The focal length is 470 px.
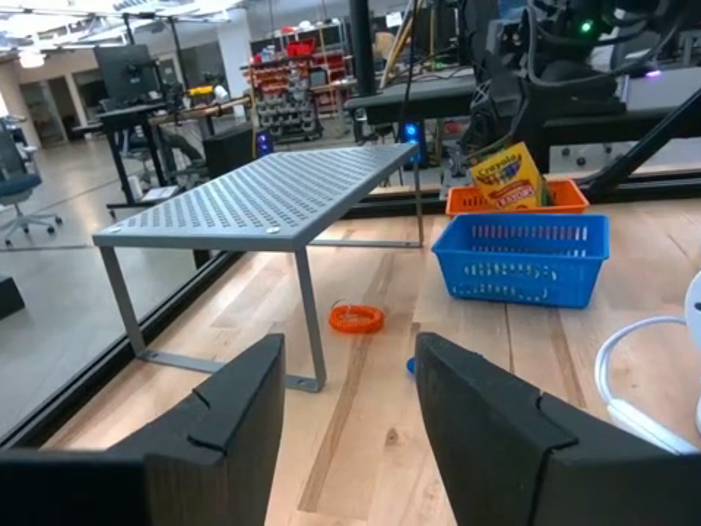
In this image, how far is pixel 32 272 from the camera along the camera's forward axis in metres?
3.304

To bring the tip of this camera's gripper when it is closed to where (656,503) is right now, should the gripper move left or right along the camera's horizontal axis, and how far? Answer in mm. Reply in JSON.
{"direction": "right", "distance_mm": 28}

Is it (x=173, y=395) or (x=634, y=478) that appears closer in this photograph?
(x=634, y=478)

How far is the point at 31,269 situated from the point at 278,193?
3.714 metres

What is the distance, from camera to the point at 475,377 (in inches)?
3.26

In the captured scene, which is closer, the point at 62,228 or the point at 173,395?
the point at 173,395

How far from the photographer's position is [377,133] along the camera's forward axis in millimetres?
1263

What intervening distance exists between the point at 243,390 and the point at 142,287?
117.60 inches

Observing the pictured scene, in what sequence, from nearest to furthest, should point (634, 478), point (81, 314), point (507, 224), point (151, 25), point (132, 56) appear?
point (634, 478), point (507, 224), point (81, 314), point (132, 56), point (151, 25)

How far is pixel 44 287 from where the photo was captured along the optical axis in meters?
3.001

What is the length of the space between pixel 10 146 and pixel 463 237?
426.1 centimetres

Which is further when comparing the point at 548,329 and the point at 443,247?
the point at 443,247

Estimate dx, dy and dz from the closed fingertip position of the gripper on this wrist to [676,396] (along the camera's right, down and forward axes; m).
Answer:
(0.219, 0.070, 0.226)

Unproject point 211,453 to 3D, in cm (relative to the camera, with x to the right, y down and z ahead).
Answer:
(-1.7, 2.3, 5.4)

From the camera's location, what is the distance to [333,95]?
4.146 meters

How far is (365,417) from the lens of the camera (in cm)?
35.1

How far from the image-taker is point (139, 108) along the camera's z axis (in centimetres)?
359.6

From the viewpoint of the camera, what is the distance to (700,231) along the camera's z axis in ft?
1.863

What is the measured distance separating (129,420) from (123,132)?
4.073 metres

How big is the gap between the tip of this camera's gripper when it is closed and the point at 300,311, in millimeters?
408

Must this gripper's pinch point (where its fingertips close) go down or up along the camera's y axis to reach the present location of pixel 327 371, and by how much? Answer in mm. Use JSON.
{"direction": "down", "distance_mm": 74}

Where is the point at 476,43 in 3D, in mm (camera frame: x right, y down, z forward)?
(172, -303, 669)

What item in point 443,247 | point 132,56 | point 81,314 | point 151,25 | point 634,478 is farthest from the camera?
point 151,25

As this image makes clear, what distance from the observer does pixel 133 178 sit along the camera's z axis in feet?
15.038

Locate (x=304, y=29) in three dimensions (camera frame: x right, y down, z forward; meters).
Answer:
(-0.395, -1.963, 3.967)

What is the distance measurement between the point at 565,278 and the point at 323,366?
0.753 feet

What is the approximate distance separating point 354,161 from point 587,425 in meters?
0.496
